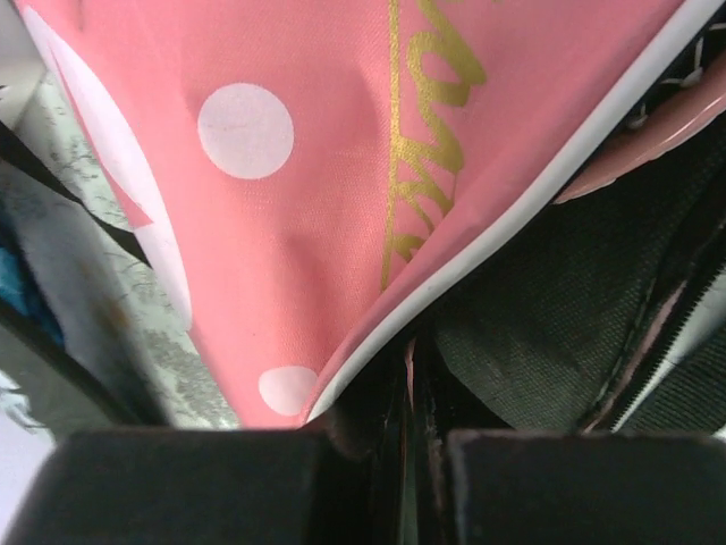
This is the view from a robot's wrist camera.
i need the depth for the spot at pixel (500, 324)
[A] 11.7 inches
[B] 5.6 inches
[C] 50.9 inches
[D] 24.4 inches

B

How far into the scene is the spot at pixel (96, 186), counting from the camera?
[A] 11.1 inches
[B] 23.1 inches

A

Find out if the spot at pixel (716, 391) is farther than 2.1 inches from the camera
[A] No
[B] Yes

B

